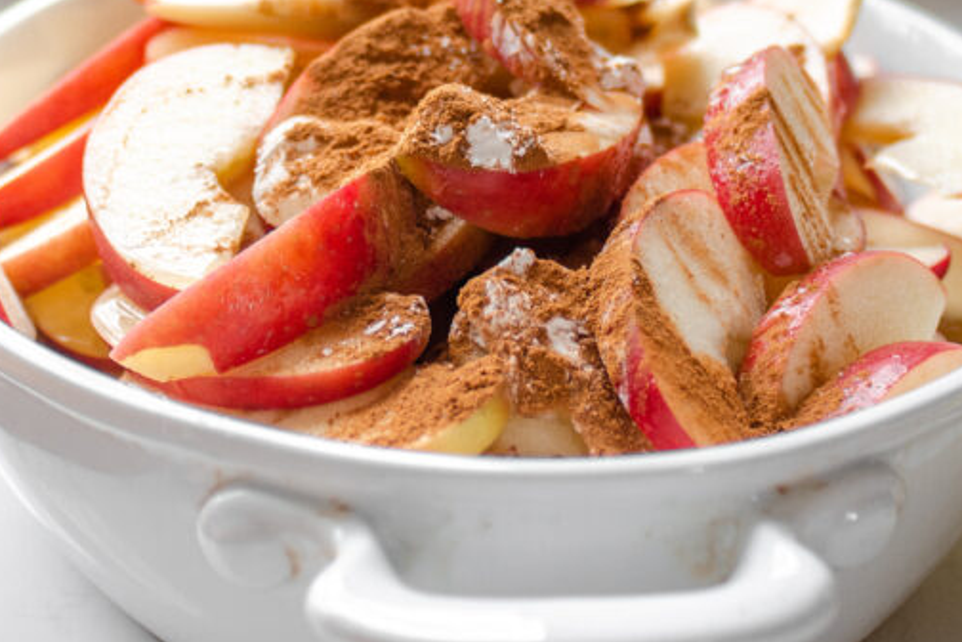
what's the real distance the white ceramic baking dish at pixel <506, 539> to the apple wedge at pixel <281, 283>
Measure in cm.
8.7 centimetres or so.
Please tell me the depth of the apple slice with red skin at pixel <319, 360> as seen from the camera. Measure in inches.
That's 21.5 inches.
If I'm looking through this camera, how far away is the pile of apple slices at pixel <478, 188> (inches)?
I'd estimate 21.8 inches.
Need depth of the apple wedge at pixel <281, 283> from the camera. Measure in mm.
Approximately 549 millimetres.
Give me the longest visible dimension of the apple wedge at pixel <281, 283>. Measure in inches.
2.7 inches, roughly.
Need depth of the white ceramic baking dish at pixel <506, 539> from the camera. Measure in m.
I'd estimate 0.491 metres.
